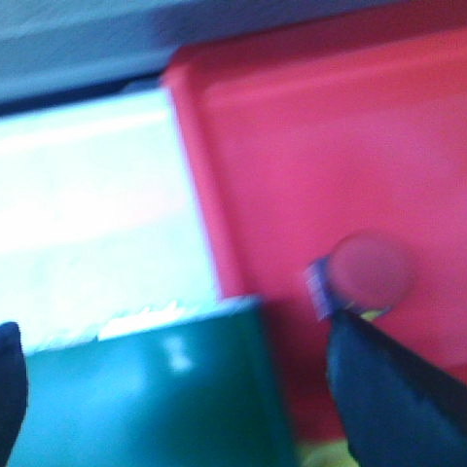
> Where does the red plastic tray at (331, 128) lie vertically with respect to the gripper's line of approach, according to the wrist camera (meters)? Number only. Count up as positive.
+0.017
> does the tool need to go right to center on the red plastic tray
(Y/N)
Y.
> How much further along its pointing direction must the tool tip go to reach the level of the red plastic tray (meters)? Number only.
0.224
